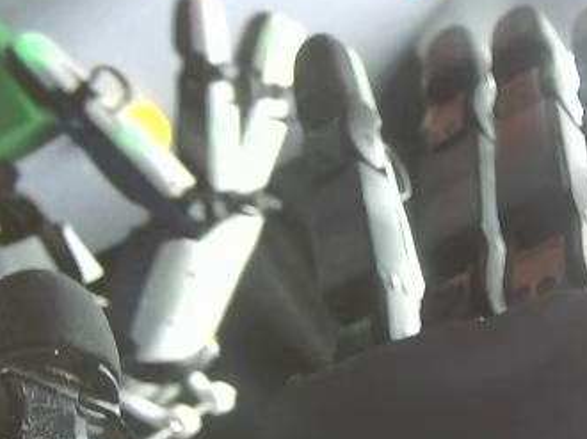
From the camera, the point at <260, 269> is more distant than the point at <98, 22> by 54.0 centimeters.
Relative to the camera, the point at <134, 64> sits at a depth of 41.9 centimeters.
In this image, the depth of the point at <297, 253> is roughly 89.2 centimeters.
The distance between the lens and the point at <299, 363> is 86.3 centimeters.
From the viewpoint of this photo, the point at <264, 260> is 89.6 centimeters away.
